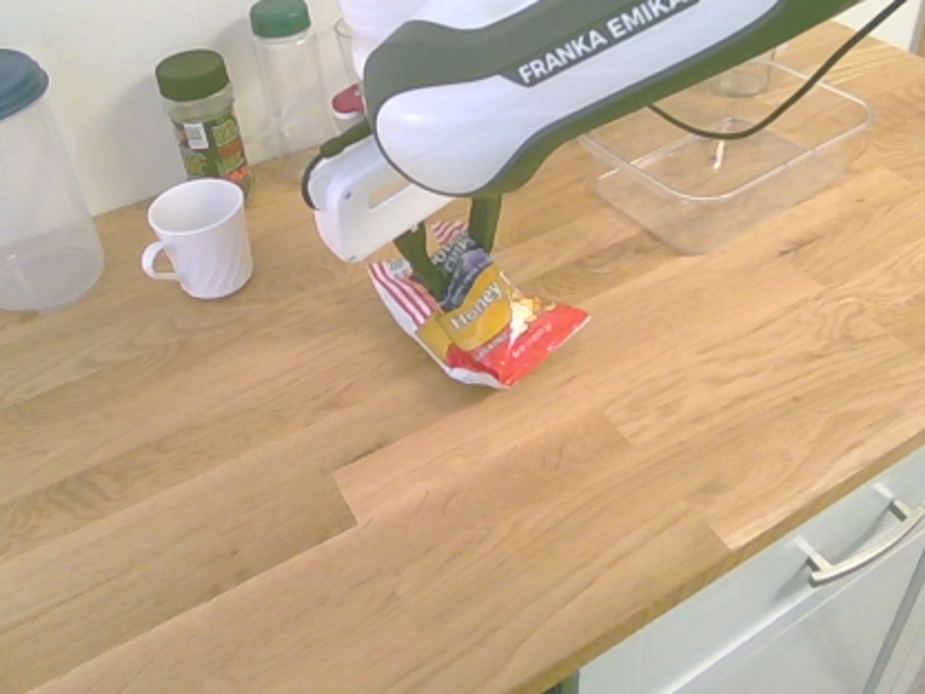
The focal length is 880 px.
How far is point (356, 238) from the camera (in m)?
0.60
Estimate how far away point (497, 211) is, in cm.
70.2
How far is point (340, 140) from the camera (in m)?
0.57
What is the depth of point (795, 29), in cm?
32.6
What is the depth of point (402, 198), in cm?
61.0
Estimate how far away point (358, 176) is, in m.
0.57
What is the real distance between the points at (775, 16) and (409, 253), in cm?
38.3
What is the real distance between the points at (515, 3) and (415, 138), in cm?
8.2
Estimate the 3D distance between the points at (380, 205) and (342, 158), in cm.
4.5
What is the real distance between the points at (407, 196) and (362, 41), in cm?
12.5
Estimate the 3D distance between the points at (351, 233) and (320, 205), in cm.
2.9
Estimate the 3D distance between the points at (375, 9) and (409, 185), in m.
0.14
